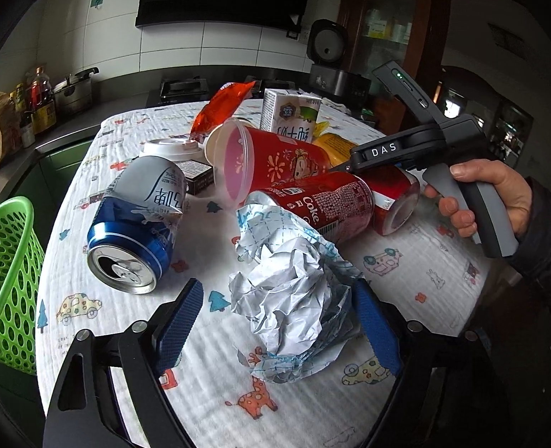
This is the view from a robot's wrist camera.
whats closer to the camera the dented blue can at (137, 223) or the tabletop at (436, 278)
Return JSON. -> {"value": "dented blue can"}
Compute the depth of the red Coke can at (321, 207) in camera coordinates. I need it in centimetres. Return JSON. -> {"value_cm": 14.7}
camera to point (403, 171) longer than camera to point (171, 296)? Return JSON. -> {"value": true}
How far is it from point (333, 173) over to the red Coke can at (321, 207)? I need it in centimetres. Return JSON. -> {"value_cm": 5.0}
